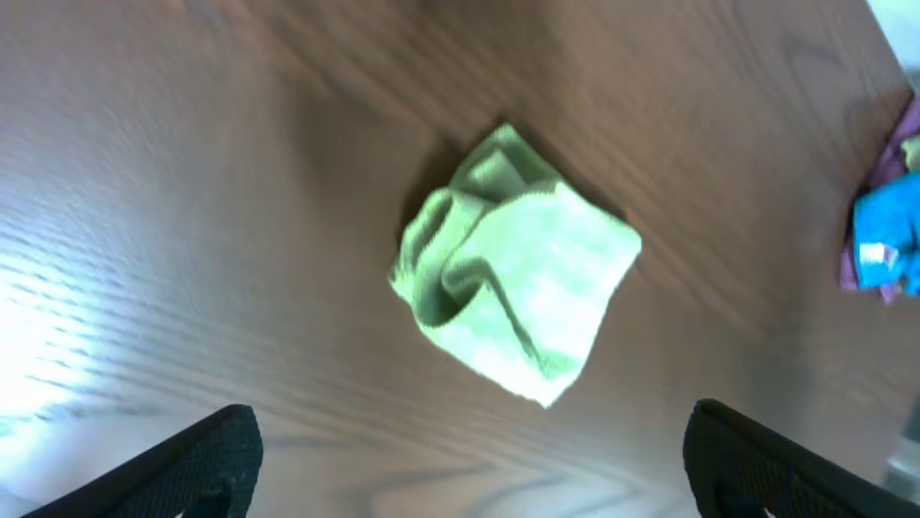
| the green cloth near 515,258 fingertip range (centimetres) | 17.0 |
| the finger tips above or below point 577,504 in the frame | above |
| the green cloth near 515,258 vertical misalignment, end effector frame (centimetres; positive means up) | -4.1 |
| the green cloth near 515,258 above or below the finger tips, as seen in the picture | above |
